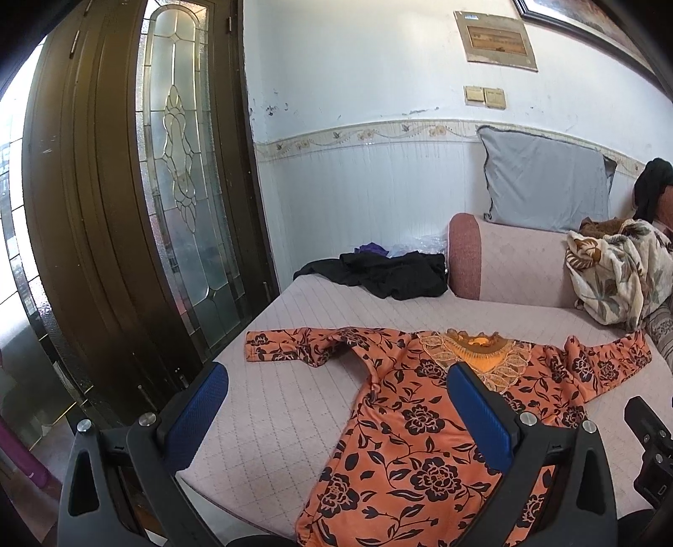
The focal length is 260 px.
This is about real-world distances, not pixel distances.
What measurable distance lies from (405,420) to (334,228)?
942 mm

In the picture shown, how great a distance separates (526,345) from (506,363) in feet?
0.298

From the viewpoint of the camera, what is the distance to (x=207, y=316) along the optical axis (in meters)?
0.917

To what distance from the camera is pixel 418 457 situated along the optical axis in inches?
11.58

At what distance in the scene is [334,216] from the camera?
1.135m

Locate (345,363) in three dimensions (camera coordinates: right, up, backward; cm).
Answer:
(2.0, -15.7, -51.7)

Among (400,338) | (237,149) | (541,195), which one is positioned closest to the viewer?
(400,338)

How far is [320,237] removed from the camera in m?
1.207

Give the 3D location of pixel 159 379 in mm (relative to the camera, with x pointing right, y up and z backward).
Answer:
(-590, -308, -677)

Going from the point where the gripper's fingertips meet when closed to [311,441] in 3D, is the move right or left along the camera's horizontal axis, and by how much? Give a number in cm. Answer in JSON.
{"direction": "left", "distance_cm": 3.7}

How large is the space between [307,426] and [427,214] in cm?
89.5

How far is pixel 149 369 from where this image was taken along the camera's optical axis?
64.3cm

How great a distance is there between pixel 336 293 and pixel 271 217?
24.45 inches

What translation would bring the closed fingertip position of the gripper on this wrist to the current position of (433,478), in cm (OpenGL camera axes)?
(13.1, -22.2, -12.9)

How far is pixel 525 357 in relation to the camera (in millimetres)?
433

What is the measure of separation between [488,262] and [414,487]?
0.666 metres

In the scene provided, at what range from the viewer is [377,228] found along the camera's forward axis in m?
1.084

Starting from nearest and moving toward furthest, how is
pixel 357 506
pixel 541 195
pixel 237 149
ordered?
pixel 357 506 → pixel 541 195 → pixel 237 149

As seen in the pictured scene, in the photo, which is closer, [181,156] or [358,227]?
[181,156]

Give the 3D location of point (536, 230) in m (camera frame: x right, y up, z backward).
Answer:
(0.682, 0.193, -0.669)

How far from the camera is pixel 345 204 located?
108.9 centimetres

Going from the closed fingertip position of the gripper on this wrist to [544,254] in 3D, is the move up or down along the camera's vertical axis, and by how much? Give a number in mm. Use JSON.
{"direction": "up", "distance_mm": 138}

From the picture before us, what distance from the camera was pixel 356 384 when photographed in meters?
0.462

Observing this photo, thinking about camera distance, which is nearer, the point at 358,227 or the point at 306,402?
the point at 306,402

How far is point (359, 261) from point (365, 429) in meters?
0.555

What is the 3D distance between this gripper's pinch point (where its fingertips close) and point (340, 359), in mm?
418

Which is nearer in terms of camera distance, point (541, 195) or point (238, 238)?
point (541, 195)
